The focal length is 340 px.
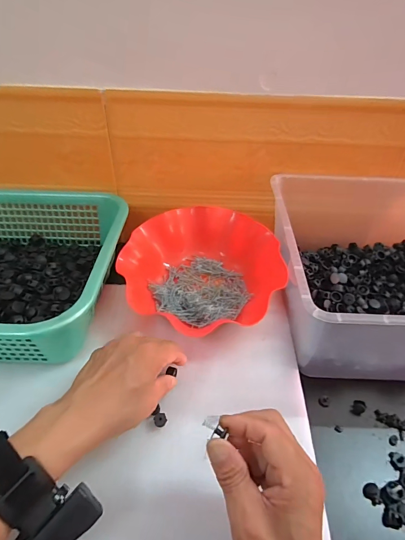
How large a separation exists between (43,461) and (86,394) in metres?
0.058

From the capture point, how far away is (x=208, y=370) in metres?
0.431

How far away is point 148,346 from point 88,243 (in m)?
0.321

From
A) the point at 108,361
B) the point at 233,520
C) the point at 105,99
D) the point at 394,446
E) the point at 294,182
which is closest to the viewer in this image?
the point at 233,520

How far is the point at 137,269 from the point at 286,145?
0.976 ft

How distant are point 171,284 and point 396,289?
1.160 ft

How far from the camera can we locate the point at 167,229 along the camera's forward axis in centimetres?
55.2

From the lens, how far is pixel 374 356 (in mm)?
404

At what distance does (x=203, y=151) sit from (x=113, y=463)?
0.430 metres

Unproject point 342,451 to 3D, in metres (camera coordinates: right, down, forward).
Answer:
(0.149, 0.194, 0.366)

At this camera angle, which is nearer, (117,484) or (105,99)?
(117,484)

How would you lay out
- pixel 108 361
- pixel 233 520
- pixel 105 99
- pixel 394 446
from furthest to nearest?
1. pixel 105 99
2. pixel 394 446
3. pixel 108 361
4. pixel 233 520

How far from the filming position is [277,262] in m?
0.484

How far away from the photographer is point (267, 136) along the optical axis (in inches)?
20.58

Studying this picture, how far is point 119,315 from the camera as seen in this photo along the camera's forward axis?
0.501 m

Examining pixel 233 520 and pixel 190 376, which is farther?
pixel 190 376

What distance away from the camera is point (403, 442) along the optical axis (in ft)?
1.234

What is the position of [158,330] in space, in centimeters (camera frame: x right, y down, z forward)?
(-6.0, 8.4, 47.5)

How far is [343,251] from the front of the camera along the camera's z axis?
1.922ft

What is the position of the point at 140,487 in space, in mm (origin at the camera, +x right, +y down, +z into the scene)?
(-60, 209, 331)

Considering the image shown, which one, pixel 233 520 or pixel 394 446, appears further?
pixel 394 446

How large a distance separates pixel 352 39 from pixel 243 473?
1.107m
